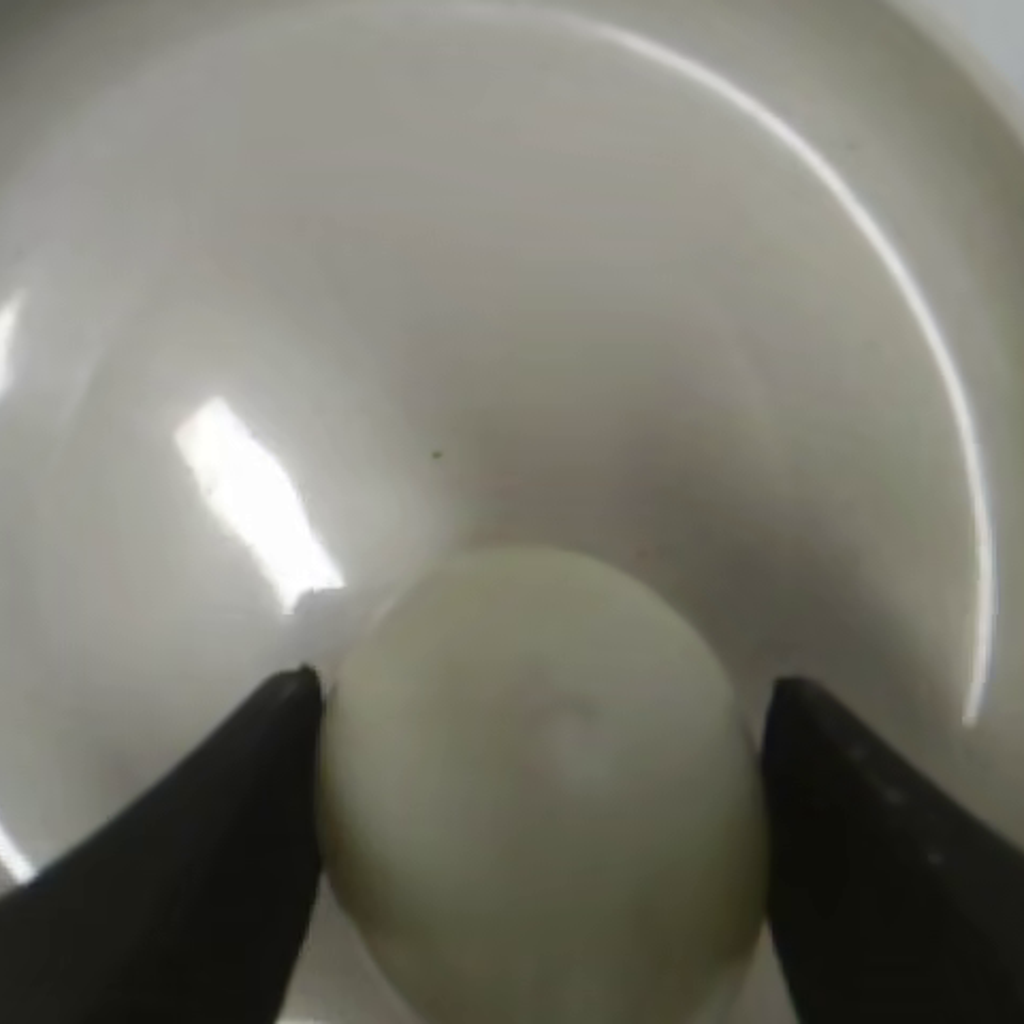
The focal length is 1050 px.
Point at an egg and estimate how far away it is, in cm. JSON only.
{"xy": [545, 805], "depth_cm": 9.5}
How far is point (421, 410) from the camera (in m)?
0.170
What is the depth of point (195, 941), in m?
0.080
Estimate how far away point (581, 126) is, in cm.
17.5
